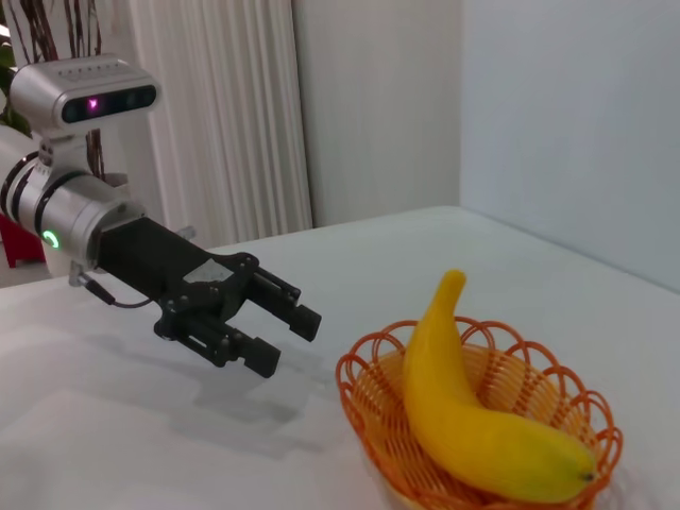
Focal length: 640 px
Query: Checking: how far is the white curtain at (x=214, y=118) from my camera right now?
Result: Roughly 183.3 centimetres.
Query: Check whether the distance from the camera to the spot at pixel (x=384, y=302) exceeds 130 centimetres. (Y/N)
Result: N.
Query: Distance of the spot at pixel (x=341, y=189) from the lens?
Result: Roughly 178.6 centimetres.
Query: Measure how much further back the spot at pixel (x=589, y=152) is relative to the spot at pixel (x=291, y=458).
Result: Roughly 24.1 centimetres.
Query: I'm trying to tell which is farther from the camera, the spot at pixel (x=209, y=299) or the spot at pixel (x=221, y=181).
Result: The spot at pixel (x=221, y=181).
Query: Let me know the depth of the spot at pixel (x=660, y=94).
Result: Roughly 52.4 centimetres.
